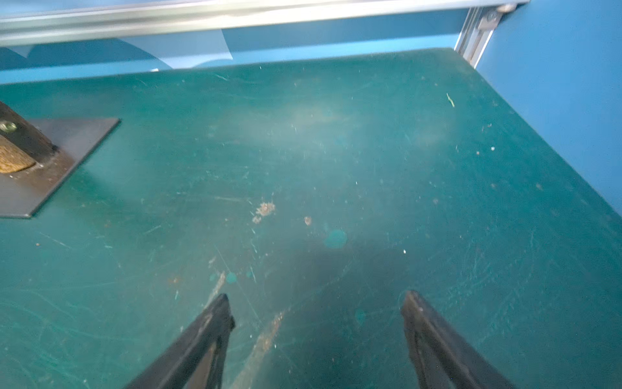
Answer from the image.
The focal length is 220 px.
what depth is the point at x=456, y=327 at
14.4 cm

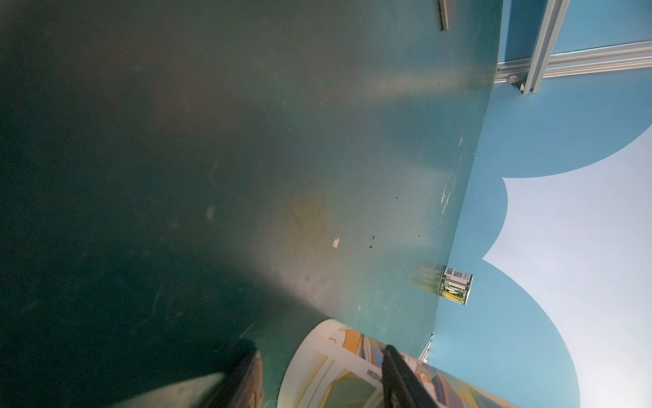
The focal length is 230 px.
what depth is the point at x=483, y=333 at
54.6 cm

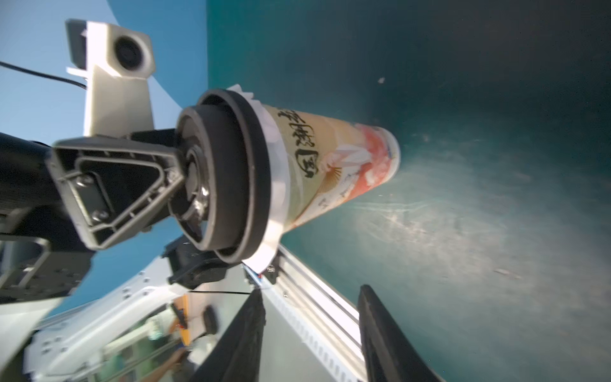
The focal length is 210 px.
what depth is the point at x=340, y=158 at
14.4 cm

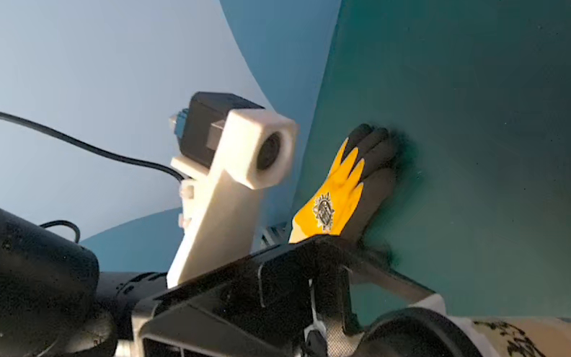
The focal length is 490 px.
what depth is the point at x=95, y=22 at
61.1 cm

